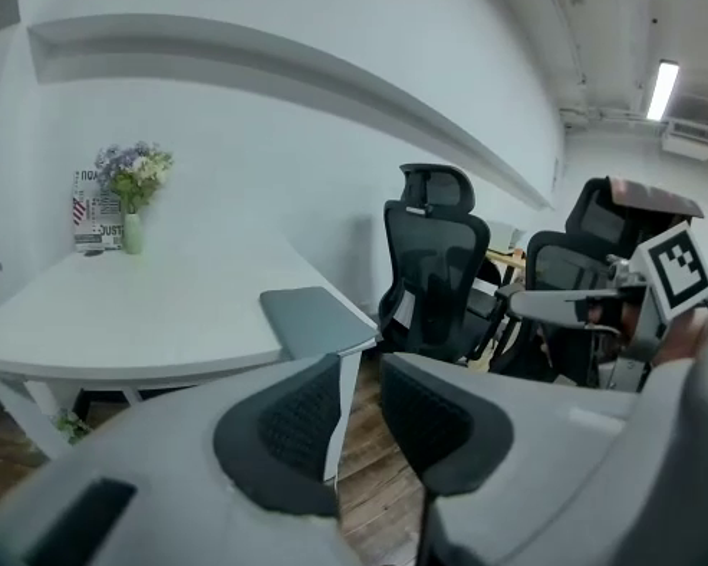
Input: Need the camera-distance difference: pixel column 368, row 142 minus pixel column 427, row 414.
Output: Depth difference is 79.0cm.
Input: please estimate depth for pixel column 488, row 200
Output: 168.5cm.
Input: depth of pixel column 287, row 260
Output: 70.2cm or so.
